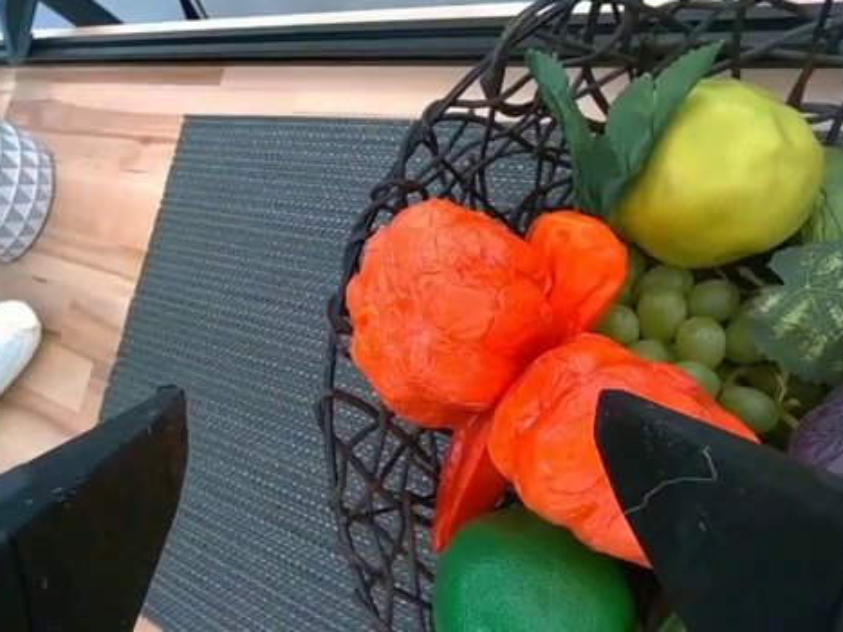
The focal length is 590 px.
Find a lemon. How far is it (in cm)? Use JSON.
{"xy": [721, 197], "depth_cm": 20.1}
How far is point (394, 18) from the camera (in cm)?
36.6
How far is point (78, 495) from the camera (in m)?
0.068
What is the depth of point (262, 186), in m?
0.412
